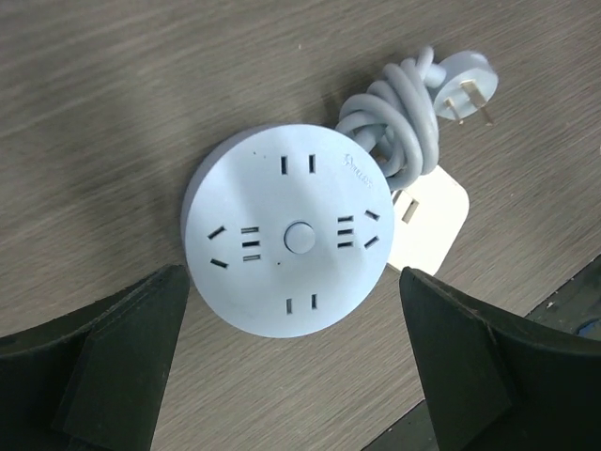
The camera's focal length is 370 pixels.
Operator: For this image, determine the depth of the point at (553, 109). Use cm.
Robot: Looks like 27cm.
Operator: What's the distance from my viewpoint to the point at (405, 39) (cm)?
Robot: 21cm or so.
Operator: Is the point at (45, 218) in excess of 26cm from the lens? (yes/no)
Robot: no
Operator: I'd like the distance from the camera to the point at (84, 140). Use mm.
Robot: 153mm, roughly.
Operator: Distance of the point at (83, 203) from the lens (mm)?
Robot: Roughly 157mm.
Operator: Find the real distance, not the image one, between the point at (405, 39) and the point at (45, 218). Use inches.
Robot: Approximately 8in.
